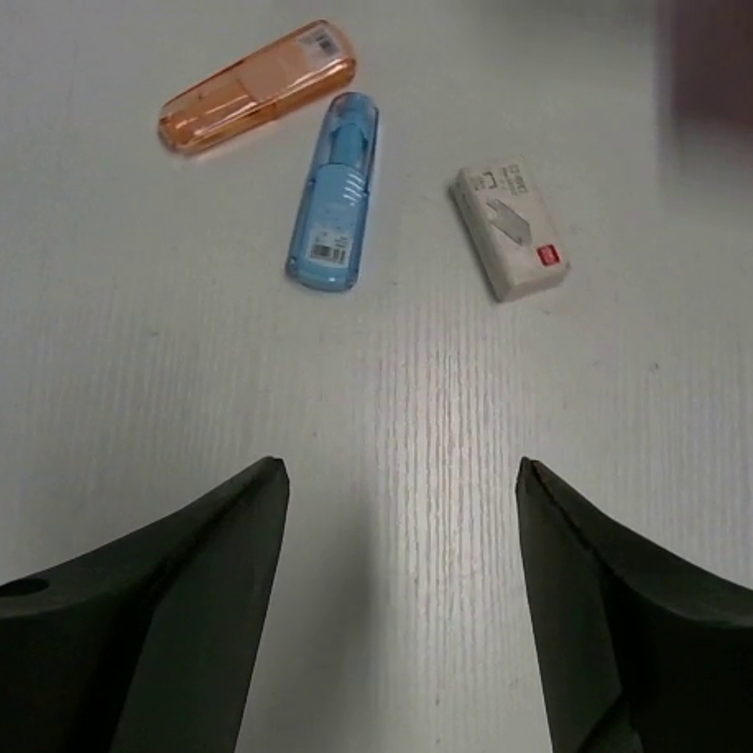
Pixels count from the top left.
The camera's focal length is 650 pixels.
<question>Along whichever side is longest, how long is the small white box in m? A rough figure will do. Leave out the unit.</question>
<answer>0.06</answer>
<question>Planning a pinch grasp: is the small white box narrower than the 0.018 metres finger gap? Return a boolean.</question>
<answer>False</answer>
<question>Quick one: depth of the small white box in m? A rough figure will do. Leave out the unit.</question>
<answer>0.26</answer>
